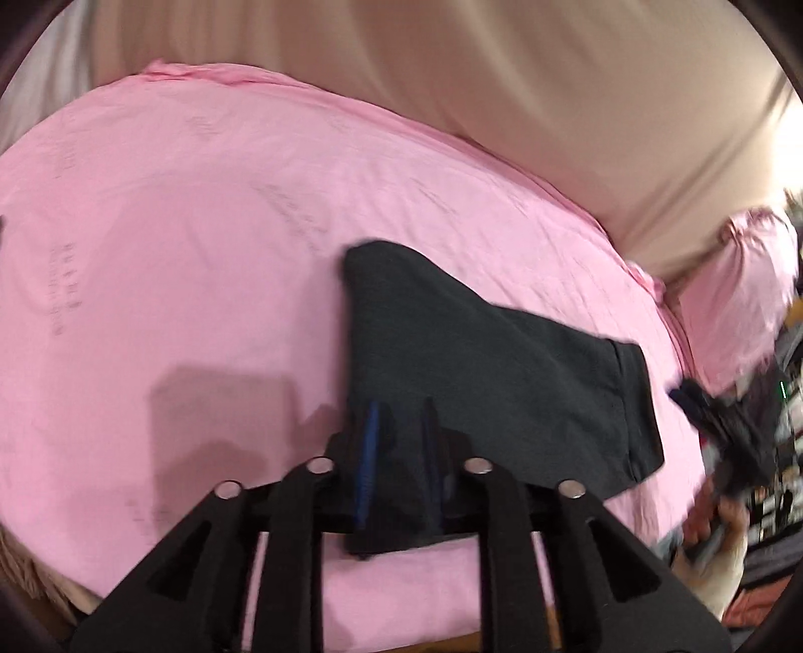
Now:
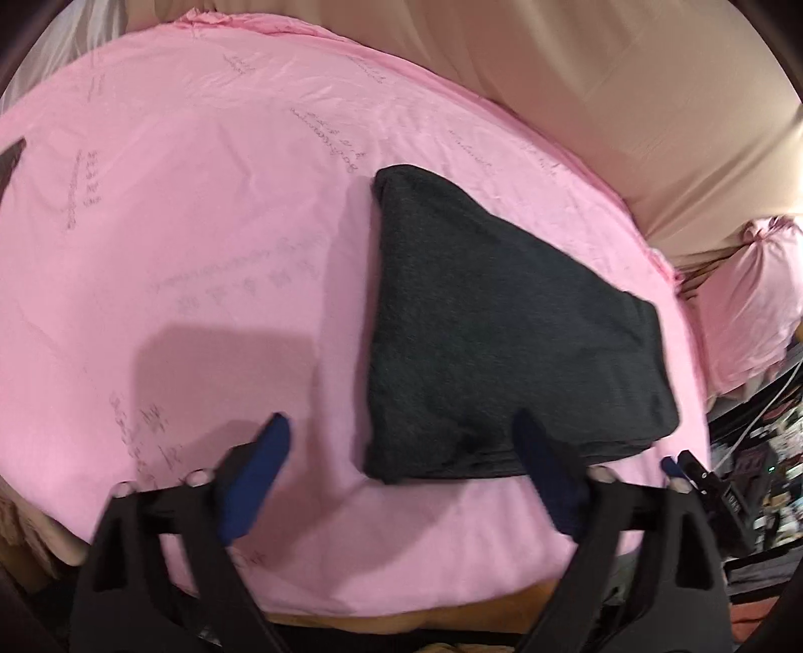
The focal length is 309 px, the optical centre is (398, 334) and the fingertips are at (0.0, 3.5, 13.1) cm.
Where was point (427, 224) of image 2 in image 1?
[392, 305]
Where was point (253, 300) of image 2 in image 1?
[227, 408]
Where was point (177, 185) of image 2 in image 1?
[150, 287]
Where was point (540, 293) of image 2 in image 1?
[510, 366]
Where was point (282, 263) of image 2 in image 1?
[251, 368]
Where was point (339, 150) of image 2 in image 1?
[300, 229]
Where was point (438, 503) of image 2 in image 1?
[411, 566]
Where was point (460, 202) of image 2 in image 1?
[425, 274]
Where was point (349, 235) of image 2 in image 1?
[313, 327]
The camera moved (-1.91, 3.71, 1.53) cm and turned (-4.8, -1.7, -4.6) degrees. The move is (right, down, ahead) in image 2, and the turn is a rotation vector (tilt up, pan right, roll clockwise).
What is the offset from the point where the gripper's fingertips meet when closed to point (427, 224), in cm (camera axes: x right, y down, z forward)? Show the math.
Match in image 1: (392, 305)
Lens distortion: too large to triangulate
Depth by eye ≈ 19.9 cm
Right of the camera ≈ 2.0 cm
Down from the camera ≈ -7.5 cm
Offset = (right, down, depth) - fingertips = (2.0, -7.5, 19.9) - (0.0, 3.5, 13.1) = (2.0, -11.0, 6.8) cm
If I closed now, would that point be between the fingertips? no
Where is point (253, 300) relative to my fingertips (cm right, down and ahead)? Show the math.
Match in image 1: (227, 408)
Lens distortion: too large to triangulate
Depth by eye ≈ 14.0 cm
Right of the camera ≈ -7.2 cm
Down from the camera ≈ -1.7 cm
Offset = (right, down, depth) - fingertips = (-7.2, -1.7, 14.0) - (0.0, 3.5, 13.1) = (-7.2, -5.2, 0.9) cm
If I closed now, would that point be between the fingertips? no
